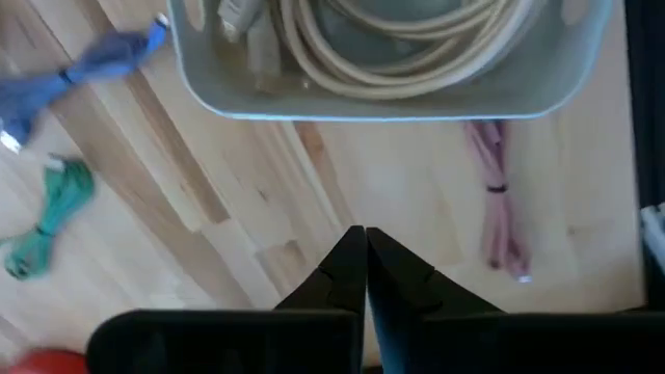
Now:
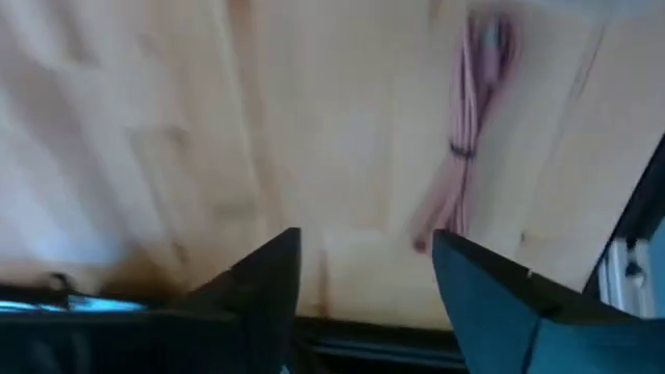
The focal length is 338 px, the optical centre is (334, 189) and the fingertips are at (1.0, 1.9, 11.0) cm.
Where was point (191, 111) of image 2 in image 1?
[299, 226]
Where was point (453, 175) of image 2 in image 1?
[497, 206]
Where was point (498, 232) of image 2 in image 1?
[550, 232]
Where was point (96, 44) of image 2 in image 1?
[226, 203]
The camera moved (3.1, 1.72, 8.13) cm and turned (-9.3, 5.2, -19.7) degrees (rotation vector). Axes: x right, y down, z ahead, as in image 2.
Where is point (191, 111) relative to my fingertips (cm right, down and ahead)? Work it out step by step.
Same point in image 1: (299, 226)
Lens distortion: small
Without the rotation = (299, 226) rotated by (9.3, -5.2, 19.7) degrees = (267, 153)
Parallax in x = 267 − 191 = 76 px
Pixels from centre = 267 − 334 = -67 px
Depth = (focal length × move right − pixels from centre × move ahead) ÷ parallax = (338 × 3.1 − (-67) × 8.13) ÷ 76 = (1047.8 − (-544.71)) ÷ 76 = 1592.51 ÷ 76 = 21.0 cm
Right of the camera = (x − centre x) × depth ÷ focal length = (191 − 334) × 21.0 ÷ 338 = -8.9 cm
Down from the camera = (y − centre y) × depth ÷ focal length = (111 − 189) × 21.0 ÷ 338 = -4.8 cm
Offset = (right, down, depth) − fingertips = (-8.9, -4.8, 21.0) − (1.0, 1.9, 11.0) = (-9.9, -6.7, 10.0) cm
Is that point where the fingertips would close? no
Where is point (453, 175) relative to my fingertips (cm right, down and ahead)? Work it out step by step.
Same point in image 1: (497, 206)
Lens distortion: small
Without the rotation = (497, 206) rotated by (9.3, -5.2, 19.7) degrees = (455, 199)
Parallax in y = 199 − 175 = 24 px
Pixels from centre = 199 − 189 = 10 px
Depth = (focal length × move down − pixels from centre × move ahead) ÷ parallax = (338 × 1.72 − 10 × 8.13) ÷ 24 = (581.36 − 81.3) ÷ 24 = 500.06 ÷ 24 = 20.8 cm
Right of the camera = (x − centre x) × depth ÷ focal length = (453 − 334) × 20.8 ÷ 338 = 7.3 cm
Down from the camera = (y − centre y) × depth ÷ focal length = (175 − 189) × 20.8 ÷ 338 = -0.9 cm
Offset = (right, down, depth) − fingertips = (7.3, -0.9, 20.8) − (1.0, 1.9, 11.0) = (6.3, -2.8, 9.8) cm
Is that point where the fingertips would close? no
